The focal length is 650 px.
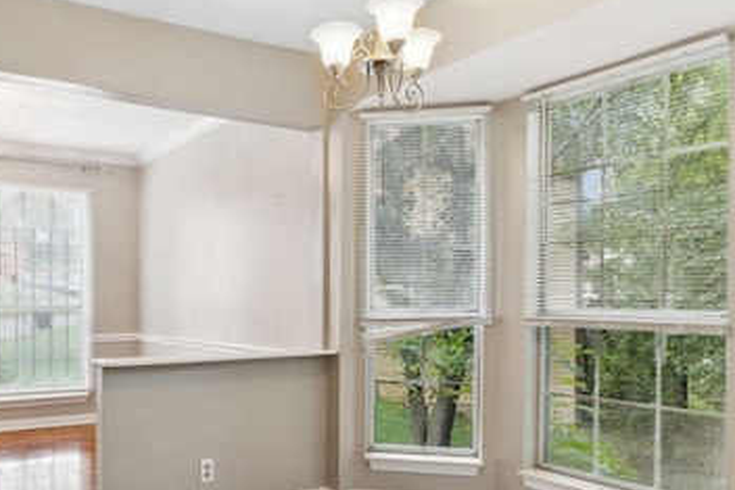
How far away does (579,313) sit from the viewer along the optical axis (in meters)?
3.56

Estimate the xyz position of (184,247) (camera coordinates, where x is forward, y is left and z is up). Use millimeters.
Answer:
(5667, 1637, -20)

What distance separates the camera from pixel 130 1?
320 centimetres

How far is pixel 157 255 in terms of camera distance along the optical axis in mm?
6139

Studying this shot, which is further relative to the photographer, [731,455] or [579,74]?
[579,74]

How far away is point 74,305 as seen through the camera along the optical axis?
243 inches

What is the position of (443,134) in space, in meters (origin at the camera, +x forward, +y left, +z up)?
(4.04, -0.42, 0.64)

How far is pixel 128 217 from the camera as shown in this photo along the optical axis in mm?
6471

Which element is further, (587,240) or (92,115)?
(92,115)

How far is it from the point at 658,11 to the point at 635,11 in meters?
0.09

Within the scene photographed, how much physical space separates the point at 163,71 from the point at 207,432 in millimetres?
1980

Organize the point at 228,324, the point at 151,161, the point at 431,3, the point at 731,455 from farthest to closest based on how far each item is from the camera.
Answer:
the point at 151,161, the point at 228,324, the point at 431,3, the point at 731,455

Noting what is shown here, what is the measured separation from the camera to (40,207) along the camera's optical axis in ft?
19.7

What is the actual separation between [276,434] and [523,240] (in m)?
1.79

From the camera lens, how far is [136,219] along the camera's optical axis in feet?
21.4

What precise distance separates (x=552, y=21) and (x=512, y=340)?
1704mm

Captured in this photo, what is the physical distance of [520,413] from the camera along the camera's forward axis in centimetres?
375

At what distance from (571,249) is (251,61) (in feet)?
6.70

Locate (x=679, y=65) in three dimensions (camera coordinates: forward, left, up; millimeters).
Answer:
(3260, -1365, 786)

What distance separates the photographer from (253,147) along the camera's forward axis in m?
4.78

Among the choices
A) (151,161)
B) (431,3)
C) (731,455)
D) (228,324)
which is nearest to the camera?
(731,455)

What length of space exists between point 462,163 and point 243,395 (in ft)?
6.10

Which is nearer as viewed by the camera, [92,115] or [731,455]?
[731,455]
